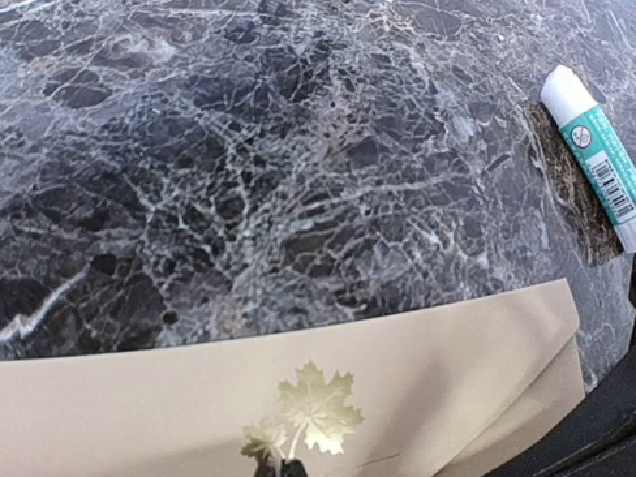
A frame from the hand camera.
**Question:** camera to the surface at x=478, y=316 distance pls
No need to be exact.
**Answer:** 13 centimetres.

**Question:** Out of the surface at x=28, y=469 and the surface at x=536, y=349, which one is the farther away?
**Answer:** The surface at x=536, y=349.

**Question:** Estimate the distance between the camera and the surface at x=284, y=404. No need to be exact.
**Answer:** 10 centimetres.

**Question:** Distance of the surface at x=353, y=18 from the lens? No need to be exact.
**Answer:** 16 centimetres.

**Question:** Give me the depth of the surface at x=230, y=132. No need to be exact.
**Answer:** 12 centimetres.

